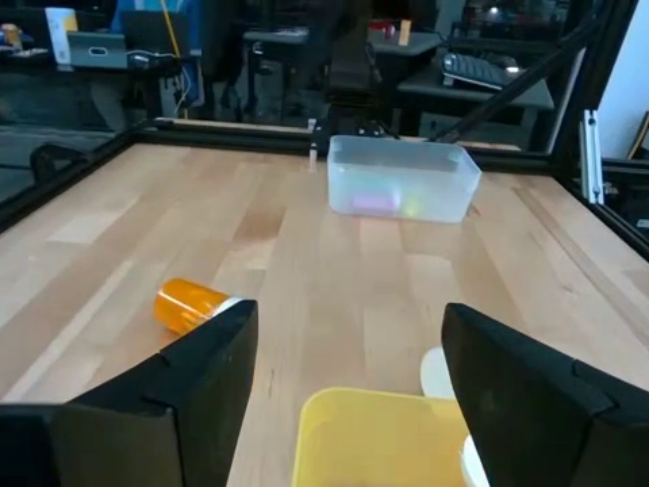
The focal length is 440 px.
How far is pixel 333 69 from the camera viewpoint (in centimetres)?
65.4

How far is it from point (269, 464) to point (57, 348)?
0.615ft

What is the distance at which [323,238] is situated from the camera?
1.647 feet

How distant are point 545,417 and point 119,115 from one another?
2743 mm

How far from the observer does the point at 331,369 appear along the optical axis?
323mm

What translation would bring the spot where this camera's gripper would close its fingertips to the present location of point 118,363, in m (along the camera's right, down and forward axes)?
(-0.157, 0.066, 0.202)

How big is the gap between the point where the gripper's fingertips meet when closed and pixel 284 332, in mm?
255

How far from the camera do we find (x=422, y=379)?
304 millimetres

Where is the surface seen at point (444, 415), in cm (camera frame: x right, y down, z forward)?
(6.0, 8.7, 22.0)

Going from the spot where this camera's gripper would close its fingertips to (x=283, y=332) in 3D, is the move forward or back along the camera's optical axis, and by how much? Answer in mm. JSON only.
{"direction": "forward", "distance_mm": 246}

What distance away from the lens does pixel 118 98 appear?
2377 millimetres

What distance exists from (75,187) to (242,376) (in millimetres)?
594

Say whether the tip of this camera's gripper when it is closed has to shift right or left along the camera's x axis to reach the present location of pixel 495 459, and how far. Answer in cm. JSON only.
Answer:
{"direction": "right", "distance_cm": 2.5}

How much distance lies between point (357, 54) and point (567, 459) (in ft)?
2.137

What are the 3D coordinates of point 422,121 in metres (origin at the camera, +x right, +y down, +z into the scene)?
(0.256, -0.320, 1.155)

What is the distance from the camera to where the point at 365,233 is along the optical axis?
52.0cm

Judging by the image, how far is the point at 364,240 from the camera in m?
0.506

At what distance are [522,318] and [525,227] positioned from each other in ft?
0.678

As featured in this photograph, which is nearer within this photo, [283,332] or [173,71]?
[283,332]

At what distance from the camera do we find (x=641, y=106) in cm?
264.4

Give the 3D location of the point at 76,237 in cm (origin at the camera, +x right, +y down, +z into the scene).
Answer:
(-26.9, -0.6, 46.5)

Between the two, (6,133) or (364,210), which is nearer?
(364,210)

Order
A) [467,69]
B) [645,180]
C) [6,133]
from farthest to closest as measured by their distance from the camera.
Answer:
[6,133]
[467,69]
[645,180]

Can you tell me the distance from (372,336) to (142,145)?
57.9 cm

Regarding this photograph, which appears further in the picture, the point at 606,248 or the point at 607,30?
the point at 607,30

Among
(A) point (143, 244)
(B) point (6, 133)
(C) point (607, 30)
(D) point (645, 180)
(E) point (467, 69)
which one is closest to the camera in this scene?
(A) point (143, 244)

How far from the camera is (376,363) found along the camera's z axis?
0.334 meters
